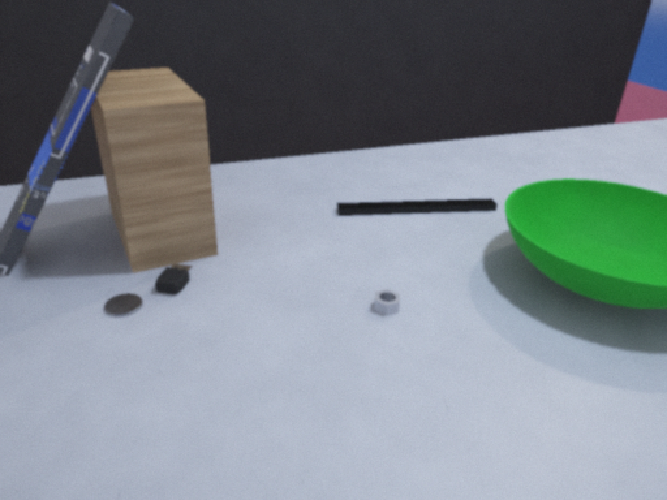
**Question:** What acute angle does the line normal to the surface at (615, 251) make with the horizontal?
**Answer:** 87°

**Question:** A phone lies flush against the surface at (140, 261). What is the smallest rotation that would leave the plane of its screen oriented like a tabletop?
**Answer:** 90°

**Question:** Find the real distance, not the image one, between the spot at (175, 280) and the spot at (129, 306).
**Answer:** 3.2 cm

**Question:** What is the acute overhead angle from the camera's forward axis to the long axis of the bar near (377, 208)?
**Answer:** 81°

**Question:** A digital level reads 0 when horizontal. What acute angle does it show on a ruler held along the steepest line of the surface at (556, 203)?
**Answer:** 55°

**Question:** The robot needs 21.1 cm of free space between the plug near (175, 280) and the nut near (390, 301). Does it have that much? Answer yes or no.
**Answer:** No

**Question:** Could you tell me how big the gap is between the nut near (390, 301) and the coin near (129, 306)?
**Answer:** 14.9 cm

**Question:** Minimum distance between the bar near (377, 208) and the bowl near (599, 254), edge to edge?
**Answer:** 4.8 cm

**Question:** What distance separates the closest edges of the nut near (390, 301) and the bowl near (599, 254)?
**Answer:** 9.0 cm

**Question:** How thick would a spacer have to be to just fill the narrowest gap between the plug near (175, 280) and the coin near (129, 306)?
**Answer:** 1.1 cm

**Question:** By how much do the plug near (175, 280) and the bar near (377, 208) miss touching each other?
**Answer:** 14.2 cm

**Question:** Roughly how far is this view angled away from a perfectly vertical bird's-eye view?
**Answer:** 60°

